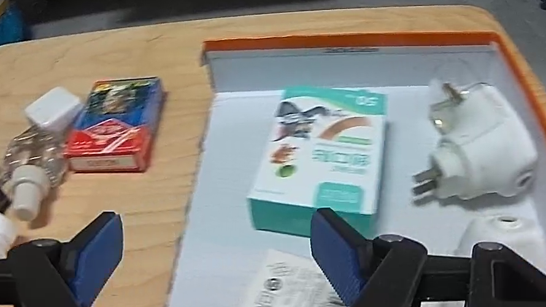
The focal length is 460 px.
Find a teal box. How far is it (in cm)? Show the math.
Pixel: (322, 156)
Edges: (263, 155), (381, 168)
Apparent size = √((381 - 263)² + (168 - 155)²) = 119 px
Physical size ≈ 6.8 cm
Distance from the camera = focal length · physical size / apparent size = 460 · 6.8 / 119 = 26.3 cm
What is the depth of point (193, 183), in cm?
30.1
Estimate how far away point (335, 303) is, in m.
0.191
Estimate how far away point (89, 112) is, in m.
0.350
